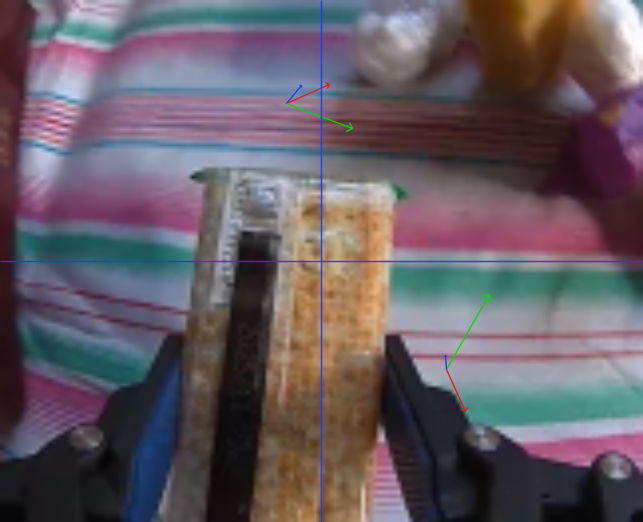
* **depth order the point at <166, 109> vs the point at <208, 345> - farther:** The point at <166, 109>.
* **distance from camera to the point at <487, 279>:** 0.168m.
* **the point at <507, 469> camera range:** 0.073m.
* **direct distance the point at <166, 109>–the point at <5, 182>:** 0.087m.
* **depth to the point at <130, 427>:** 0.080m.
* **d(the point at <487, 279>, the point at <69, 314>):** 0.164m.
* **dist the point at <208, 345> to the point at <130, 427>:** 0.031m.
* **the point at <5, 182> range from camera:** 0.186m.
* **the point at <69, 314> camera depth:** 0.173m.
